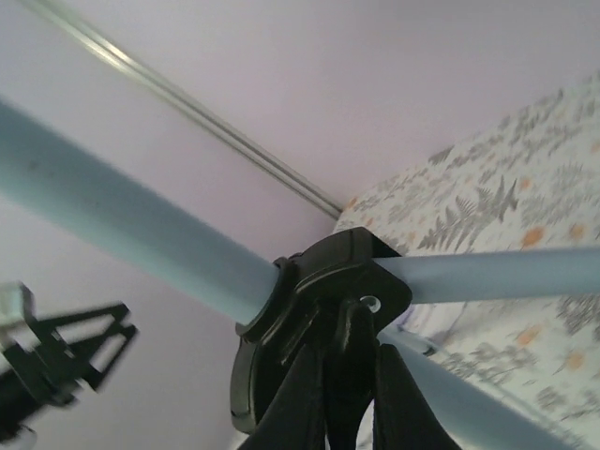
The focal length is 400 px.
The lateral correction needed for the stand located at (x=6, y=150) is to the left.
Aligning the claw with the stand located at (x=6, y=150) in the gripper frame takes 8 cm to the left and 5 cm up.
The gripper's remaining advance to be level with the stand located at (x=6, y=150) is 2 cm.
